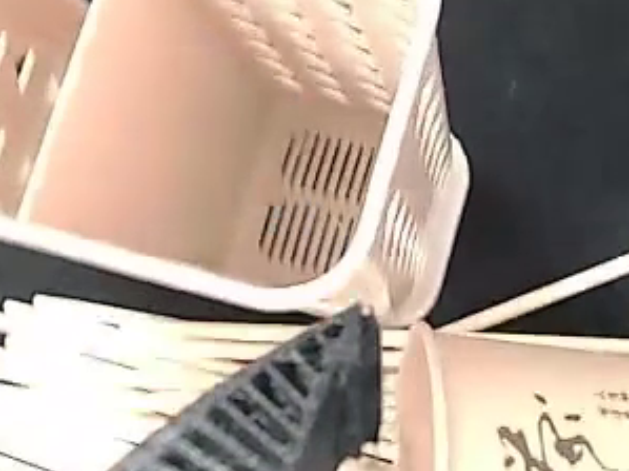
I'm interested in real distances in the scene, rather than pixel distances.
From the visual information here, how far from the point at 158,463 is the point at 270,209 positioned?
220 mm

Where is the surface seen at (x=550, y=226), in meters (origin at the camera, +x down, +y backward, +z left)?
(-0.003, -0.305, -0.076)

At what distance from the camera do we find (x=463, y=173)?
30.0 cm

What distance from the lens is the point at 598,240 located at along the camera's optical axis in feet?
0.99

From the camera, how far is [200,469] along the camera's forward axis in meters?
0.10

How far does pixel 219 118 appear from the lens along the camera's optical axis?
0.941ft

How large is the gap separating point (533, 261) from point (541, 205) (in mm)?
19

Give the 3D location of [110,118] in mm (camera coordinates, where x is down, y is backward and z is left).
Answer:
(-28, -231, 47)

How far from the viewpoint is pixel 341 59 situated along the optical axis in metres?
0.27

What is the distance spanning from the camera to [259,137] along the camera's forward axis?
0.32 metres

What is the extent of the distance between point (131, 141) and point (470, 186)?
11.8 centimetres

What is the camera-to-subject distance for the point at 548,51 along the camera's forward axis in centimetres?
30.8

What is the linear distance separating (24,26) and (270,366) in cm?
20.5

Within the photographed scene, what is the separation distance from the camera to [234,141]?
0.30m

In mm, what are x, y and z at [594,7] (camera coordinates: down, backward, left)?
(-76, -306, -92)

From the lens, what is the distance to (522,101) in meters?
0.31
